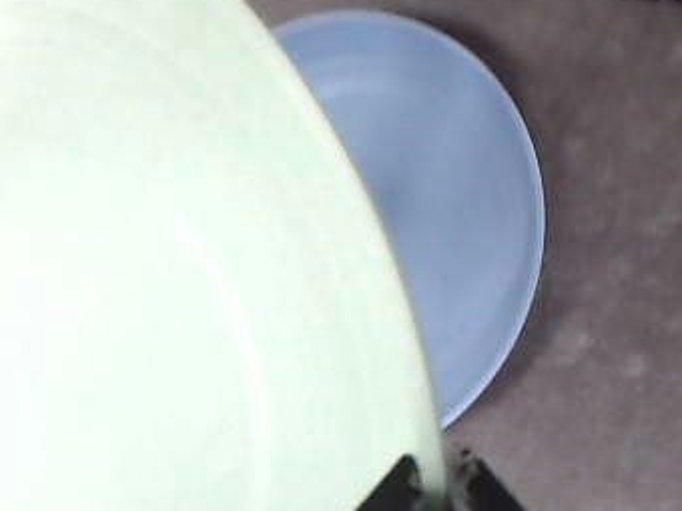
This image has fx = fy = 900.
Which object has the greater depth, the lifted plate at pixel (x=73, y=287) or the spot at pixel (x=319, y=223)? The lifted plate at pixel (x=73, y=287) is further away.
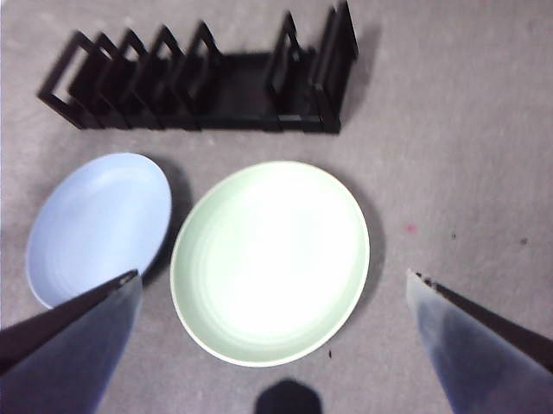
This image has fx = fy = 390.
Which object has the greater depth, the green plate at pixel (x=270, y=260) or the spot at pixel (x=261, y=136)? The spot at pixel (x=261, y=136) is further away.
